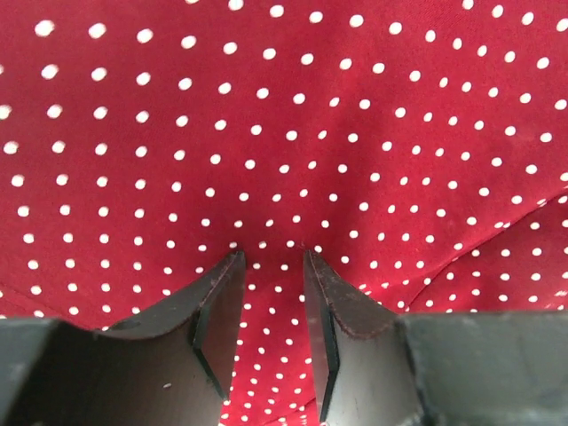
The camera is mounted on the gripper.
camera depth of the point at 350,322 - 7.4 cm
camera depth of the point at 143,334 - 6.2 cm
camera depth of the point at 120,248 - 13.9 cm
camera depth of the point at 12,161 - 11.5 cm
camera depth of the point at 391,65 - 12.0 cm
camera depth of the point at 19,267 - 13.5 cm
